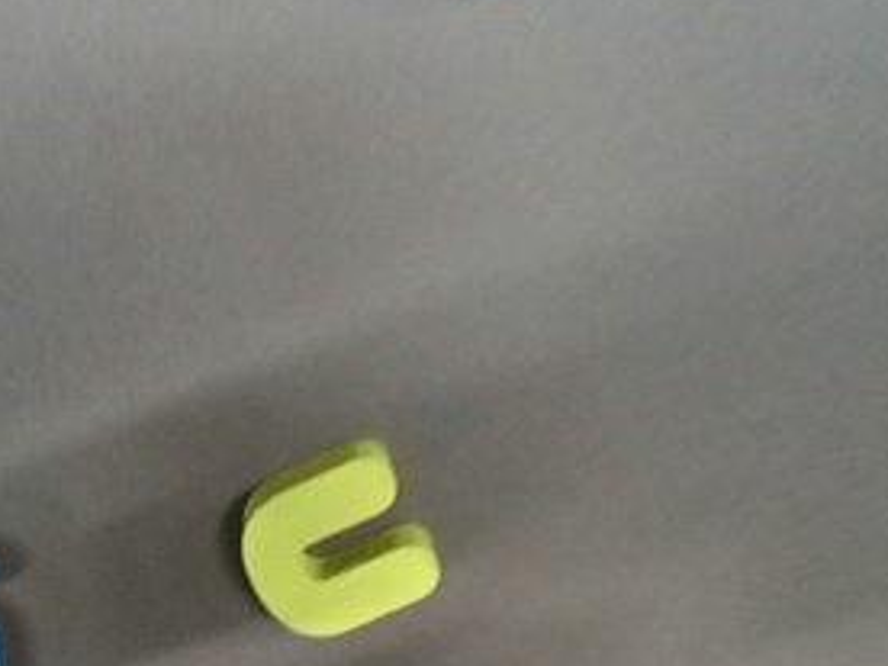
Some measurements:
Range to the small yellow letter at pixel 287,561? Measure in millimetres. 171 mm.
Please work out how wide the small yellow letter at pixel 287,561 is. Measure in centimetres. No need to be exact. Something like 2 cm.
